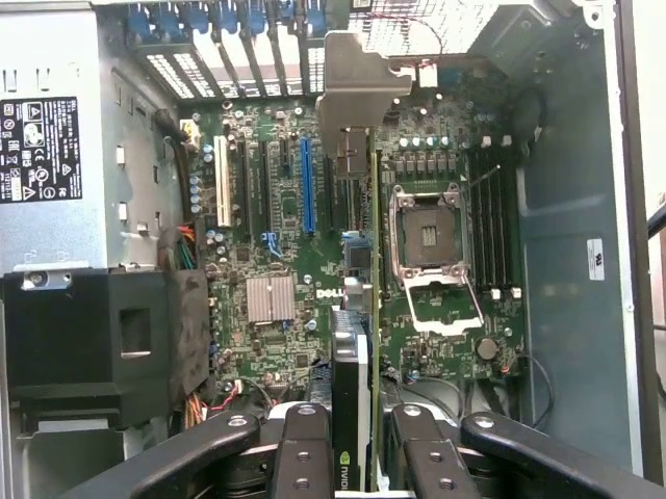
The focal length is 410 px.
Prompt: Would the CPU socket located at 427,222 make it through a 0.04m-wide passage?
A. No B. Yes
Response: A

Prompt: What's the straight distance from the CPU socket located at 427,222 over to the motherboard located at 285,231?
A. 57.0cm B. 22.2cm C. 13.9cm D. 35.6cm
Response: C

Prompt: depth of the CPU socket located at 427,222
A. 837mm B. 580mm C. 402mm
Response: C

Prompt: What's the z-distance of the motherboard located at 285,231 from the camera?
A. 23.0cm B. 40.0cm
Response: B

